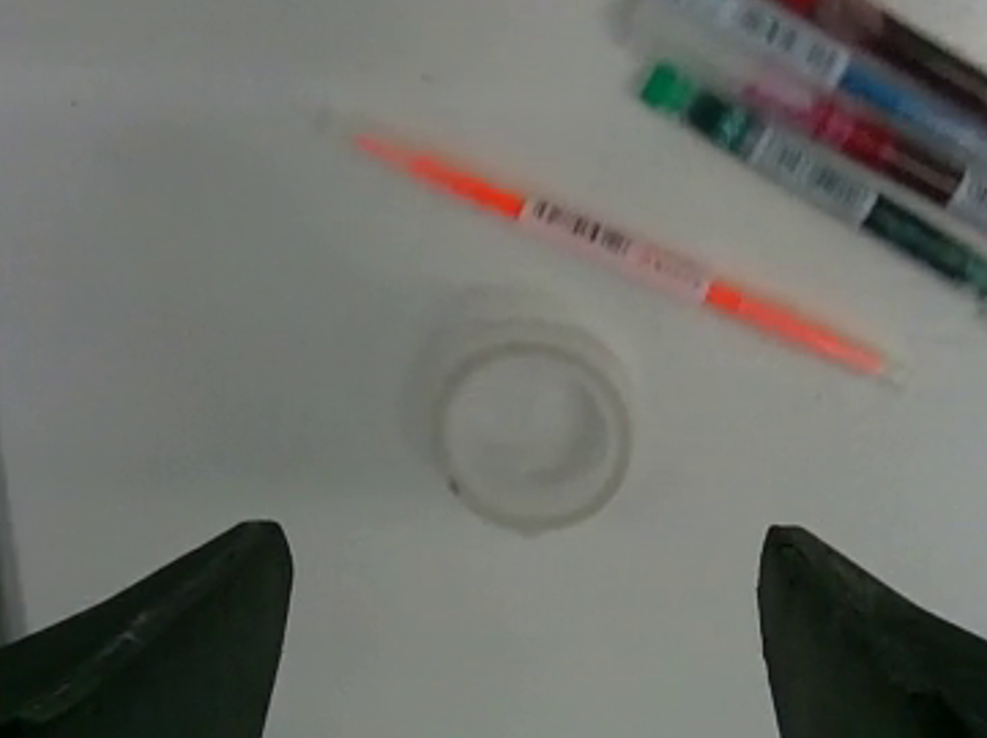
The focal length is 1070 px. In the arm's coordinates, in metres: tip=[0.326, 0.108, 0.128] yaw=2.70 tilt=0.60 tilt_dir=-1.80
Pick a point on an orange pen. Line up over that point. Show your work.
Orange pen: at (622, 255)
Spot straight below the gripper: (609, 346)
Gap right in the picture ≈ 0.003 m
Gap up in the picture ≈ 0.024 m
Picture right, in the arm's axes = (cos(yaw), sin(yaw)) = (cos(2.70), sin(2.70)) = (-0.904, 0.427)
Picture up, in the arm's axes = (-sin(yaw), cos(yaw)) = (-0.427, -0.904)
Move = gap right · picture right + gap up · picture up = 0.003 · (-0.904, 0.427) + 0.024 · (-0.427, -0.904) = (-0.013, -0.020) m
Goal = tip + move = (0.326, 0.108) + (-0.013, -0.020) = (0.313, 0.088) m
Distance to move = √((-0.013)² + (-0.020)²) = 0.024 m
Lined up before the move (within 0.02 m)? 0.024 ≥ 0.02, so no
